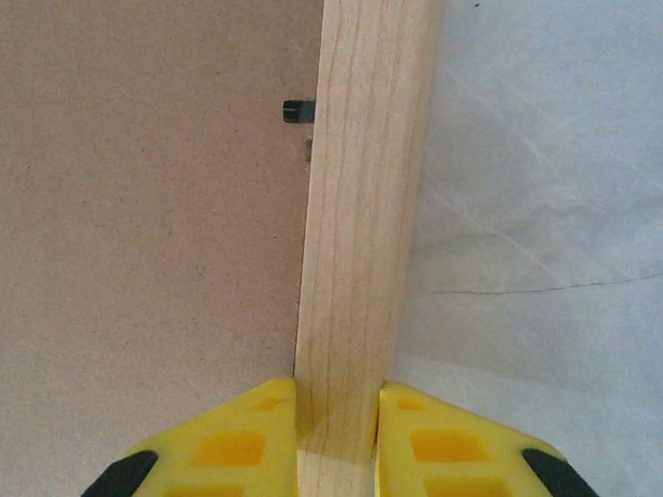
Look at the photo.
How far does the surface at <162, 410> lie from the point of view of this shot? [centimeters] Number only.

13.3

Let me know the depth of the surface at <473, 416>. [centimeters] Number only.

7.4

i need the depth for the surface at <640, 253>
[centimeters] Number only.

8.8

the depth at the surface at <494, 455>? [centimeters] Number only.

6.3

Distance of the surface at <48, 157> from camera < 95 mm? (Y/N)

N

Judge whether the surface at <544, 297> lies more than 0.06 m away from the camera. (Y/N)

Y

